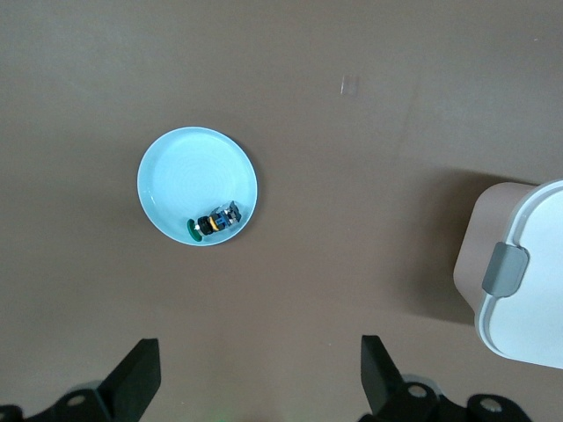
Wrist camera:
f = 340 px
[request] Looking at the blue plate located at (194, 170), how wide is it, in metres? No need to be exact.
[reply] Approximately 0.18 metres.
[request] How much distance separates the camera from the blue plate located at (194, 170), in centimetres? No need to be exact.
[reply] Approximately 53 centimetres.
